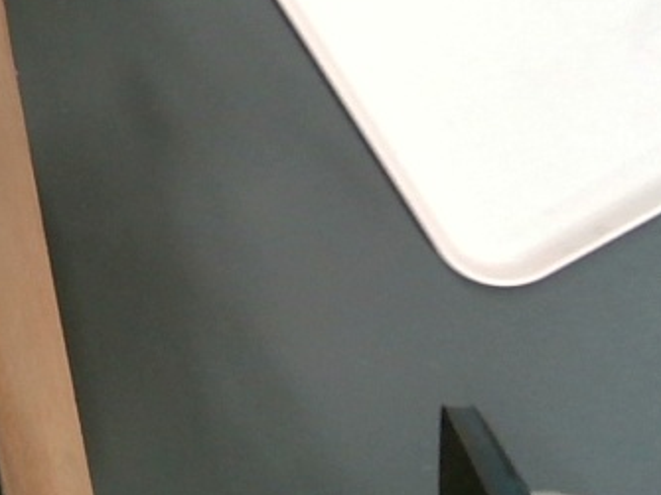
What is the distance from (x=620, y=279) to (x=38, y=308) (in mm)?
275

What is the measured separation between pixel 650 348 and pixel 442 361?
9.7 cm

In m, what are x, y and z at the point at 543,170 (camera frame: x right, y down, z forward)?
(0.099, -0.037, 0.367)

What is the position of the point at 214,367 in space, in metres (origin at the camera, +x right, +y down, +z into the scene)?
(-0.062, 0.063, 0.409)

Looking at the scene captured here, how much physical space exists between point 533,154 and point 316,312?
5.19 inches

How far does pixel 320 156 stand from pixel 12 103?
0.182 metres

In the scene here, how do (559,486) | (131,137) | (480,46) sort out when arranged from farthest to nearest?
(559,486)
(131,137)
(480,46)

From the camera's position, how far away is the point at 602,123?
0.359 meters

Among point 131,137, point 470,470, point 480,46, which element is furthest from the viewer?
point 131,137

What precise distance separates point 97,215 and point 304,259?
112 mm

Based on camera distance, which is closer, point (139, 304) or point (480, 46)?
point (480, 46)

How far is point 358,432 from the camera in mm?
411

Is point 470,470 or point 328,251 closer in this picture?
point 470,470

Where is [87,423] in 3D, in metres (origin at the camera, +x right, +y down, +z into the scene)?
(-0.136, 0.098, 0.426)

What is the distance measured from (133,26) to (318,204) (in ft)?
0.423

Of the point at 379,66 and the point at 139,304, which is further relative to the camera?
the point at 139,304

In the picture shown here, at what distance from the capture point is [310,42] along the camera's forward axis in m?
0.358

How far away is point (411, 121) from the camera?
1.197ft

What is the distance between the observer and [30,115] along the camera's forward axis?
1.252ft

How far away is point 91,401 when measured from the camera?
1.383ft

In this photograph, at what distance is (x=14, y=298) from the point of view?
20.0 cm

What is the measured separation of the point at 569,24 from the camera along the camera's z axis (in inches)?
13.74

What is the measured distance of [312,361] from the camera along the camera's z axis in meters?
0.403
